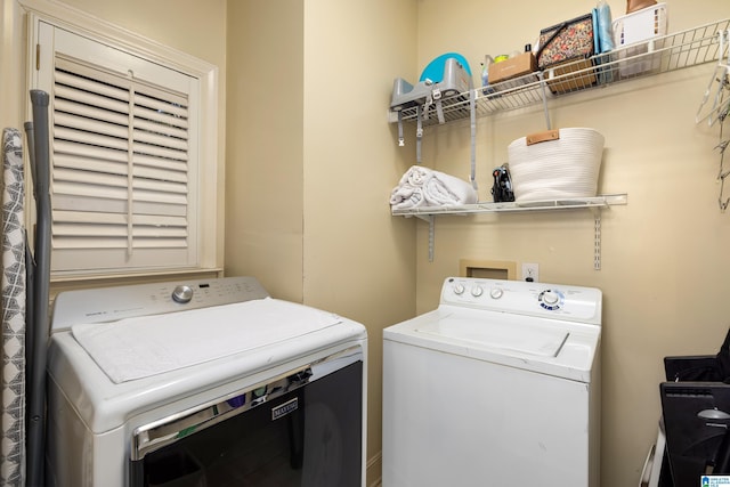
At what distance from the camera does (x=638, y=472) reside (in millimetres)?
1439

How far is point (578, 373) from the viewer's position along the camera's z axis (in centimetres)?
95

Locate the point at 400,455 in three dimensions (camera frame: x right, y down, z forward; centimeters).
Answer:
(14, 85, 132)

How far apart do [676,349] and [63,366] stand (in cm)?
210

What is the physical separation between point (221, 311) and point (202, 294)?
17cm

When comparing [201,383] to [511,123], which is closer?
[201,383]

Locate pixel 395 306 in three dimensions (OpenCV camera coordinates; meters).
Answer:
(0.18, 0.37, 1.92)

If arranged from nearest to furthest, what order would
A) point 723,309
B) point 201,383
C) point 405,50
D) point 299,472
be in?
1. point 201,383
2. point 299,472
3. point 723,309
4. point 405,50

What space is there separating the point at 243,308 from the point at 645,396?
1.73m

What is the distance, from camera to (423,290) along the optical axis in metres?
2.11

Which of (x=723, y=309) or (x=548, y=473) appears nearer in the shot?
(x=548, y=473)

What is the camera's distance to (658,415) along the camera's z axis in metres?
1.39

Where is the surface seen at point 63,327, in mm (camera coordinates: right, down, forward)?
(-853, 239, 929)

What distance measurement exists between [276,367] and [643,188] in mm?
1654

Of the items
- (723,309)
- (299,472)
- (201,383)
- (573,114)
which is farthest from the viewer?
(573,114)

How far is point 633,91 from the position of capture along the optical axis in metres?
1.46

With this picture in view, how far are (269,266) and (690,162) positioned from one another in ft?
6.02

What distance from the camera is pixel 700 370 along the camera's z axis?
1.21 meters

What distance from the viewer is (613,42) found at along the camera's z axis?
131 cm

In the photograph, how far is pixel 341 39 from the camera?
155 centimetres

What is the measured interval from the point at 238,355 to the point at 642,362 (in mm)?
1667

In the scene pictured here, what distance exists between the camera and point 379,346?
5.91 ft

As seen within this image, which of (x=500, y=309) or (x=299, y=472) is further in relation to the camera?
(x=500, y=309)
